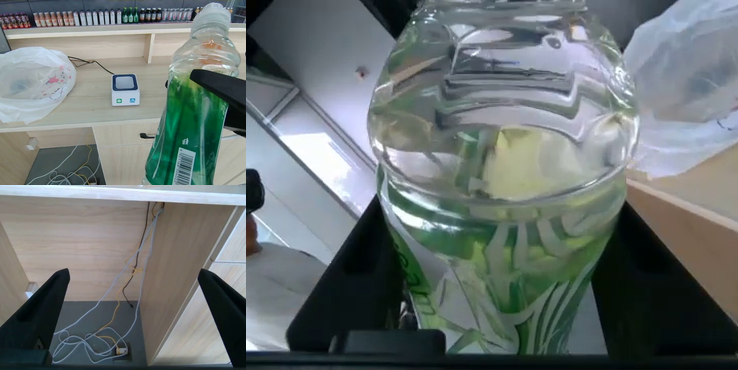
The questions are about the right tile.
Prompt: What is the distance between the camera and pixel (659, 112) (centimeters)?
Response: Approx. 53.5 centimeters.

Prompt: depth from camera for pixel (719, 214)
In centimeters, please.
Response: Approx. 36.2 centimeters.

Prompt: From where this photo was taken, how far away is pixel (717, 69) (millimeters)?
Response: Approx. 580 millimeters.

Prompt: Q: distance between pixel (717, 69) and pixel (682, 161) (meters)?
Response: Approx. 0.232 meters.

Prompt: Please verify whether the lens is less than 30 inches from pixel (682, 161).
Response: Yes.

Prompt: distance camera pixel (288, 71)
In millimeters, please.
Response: Approx. 2618 millimeters.

